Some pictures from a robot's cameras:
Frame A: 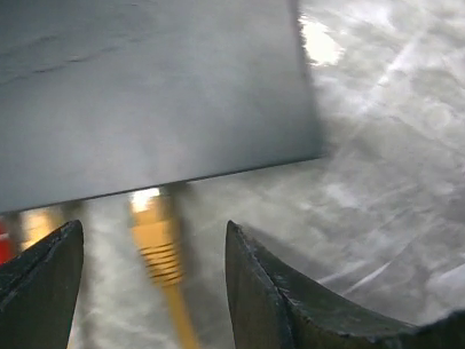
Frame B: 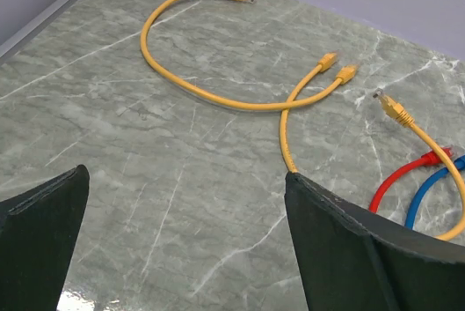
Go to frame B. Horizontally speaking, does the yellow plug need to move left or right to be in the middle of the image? left
